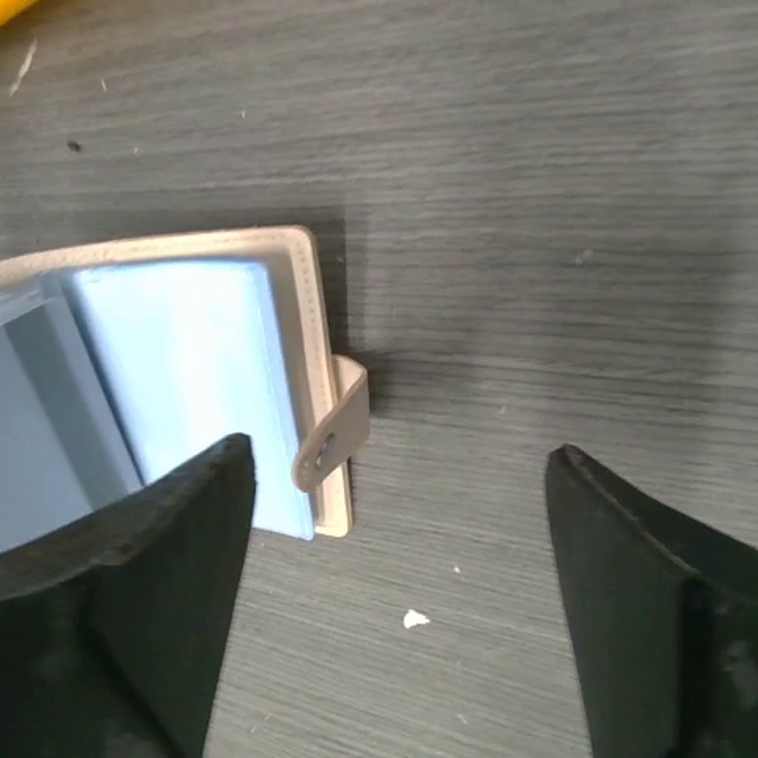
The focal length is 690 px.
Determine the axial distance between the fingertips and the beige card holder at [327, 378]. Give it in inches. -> 1.8 inches along the approach axis.
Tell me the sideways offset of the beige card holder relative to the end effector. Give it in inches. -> About 0.9 inches left.
